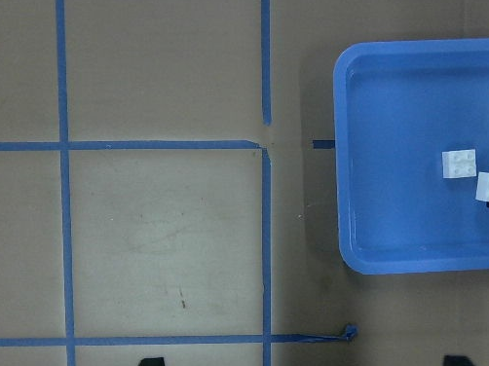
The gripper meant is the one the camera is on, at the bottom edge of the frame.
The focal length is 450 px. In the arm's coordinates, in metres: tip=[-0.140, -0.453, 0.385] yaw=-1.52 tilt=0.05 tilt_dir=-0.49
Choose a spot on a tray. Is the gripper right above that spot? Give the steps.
Tray: pixel (395, 159)
Going straight down, the gripper lands at: (273, 226)
Error right in the picture ≈ 0.148 m
Error up in the picture ≈ 0.081 m
Picture right, in the arm's axes = (cos(yaw), sin(yaw)) = (cos(-1.52), sin(-1.52)) = (0.051, -0.999)
Picture up, in the arm's axes = (-sin(yaw), cos(yaw)) = (0.999, 0.051)
Move = error right × picture right + error up × picture up = 0.148 × (0.051, -0.999) + 0.081 × (0.999, 0.051) = (0.088, -0.144) m
New position = tip + move = (-0.140, -0.453) + (0.088, -0.144) = (-0.052, -0.597) m
Distance to move = √(0.088² + (-0.144)²) = 0.169 m
Lined up (within 0.02 m)? 0.169 ≥ 0.02, so no
